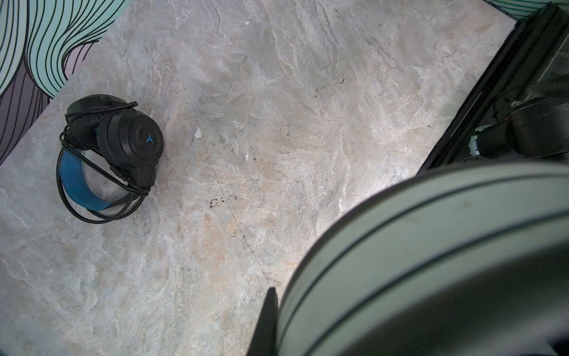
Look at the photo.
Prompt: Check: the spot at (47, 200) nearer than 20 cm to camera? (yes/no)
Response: no

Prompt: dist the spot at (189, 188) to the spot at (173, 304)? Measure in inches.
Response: about 8.3 in

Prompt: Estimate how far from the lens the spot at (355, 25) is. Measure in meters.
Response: about 0.418 m

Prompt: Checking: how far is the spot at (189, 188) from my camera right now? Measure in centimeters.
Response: about 40.4 cm

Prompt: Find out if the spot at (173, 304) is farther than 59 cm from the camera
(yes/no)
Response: no

